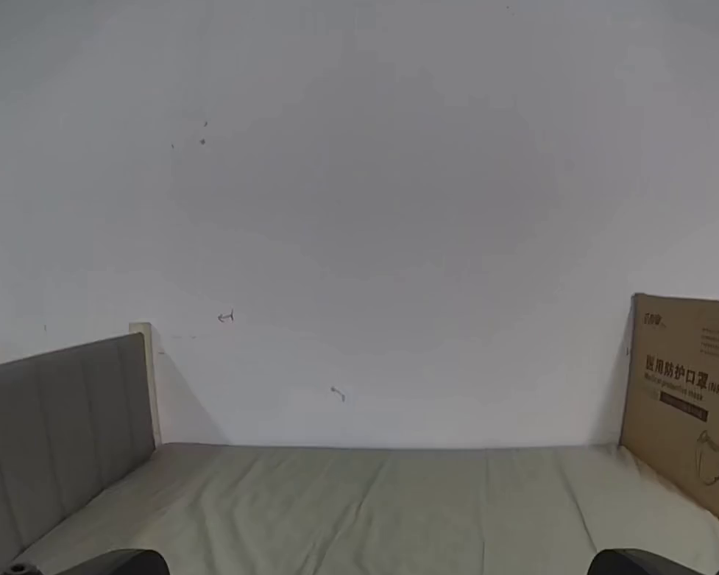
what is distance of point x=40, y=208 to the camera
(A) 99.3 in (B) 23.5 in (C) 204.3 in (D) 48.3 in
D

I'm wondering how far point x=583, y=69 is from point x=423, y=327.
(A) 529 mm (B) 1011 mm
B

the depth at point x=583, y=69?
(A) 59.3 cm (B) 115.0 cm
B

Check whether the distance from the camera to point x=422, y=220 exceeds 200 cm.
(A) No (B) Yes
A

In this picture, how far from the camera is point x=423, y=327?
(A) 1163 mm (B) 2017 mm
A

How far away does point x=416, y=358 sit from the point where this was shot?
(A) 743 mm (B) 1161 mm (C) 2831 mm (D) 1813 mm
B

